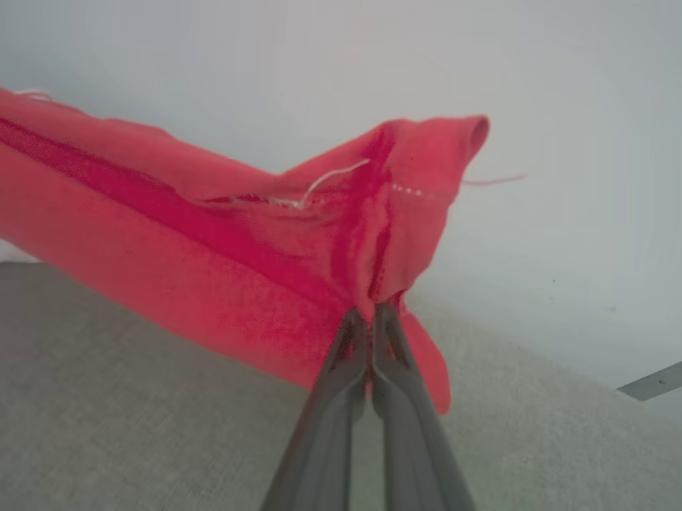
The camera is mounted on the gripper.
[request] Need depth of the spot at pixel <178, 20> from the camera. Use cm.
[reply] 32.6 centimetres
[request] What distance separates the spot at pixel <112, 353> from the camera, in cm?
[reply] 19.6 centimetres
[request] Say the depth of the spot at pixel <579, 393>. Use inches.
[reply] 9.3 inches
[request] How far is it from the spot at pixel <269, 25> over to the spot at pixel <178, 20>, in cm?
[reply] 9.4 centimetres
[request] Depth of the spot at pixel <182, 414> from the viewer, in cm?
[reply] 18.2 centimetres
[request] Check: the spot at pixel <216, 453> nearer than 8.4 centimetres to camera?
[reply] Nope
